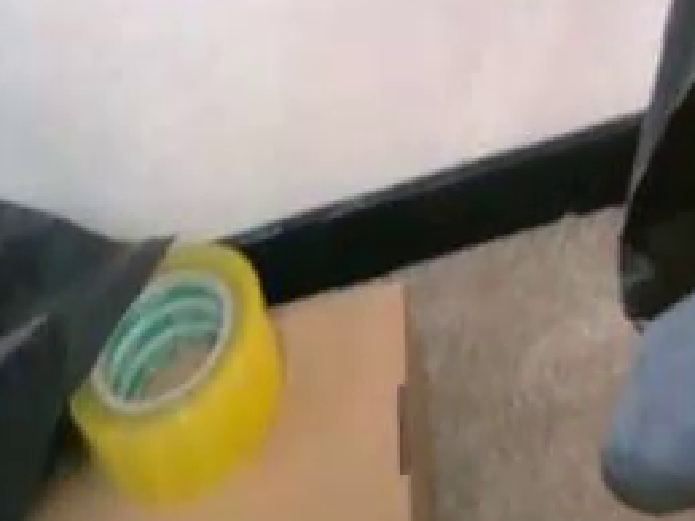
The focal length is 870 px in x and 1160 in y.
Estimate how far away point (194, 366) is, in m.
0.49
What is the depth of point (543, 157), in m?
0.58
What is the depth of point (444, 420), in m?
0.54
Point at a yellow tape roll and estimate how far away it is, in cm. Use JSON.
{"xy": [175, 406], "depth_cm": 46.3}
